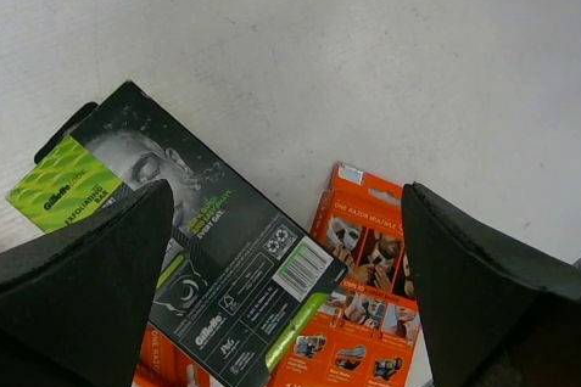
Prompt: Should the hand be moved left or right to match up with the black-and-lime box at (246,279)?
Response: left

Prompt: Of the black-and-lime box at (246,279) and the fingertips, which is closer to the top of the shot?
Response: The fingertips.

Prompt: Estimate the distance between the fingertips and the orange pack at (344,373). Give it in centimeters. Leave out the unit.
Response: 24.0

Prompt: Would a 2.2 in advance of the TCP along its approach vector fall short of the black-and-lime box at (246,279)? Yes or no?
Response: No.

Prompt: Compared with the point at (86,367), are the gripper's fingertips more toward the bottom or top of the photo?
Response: Top.

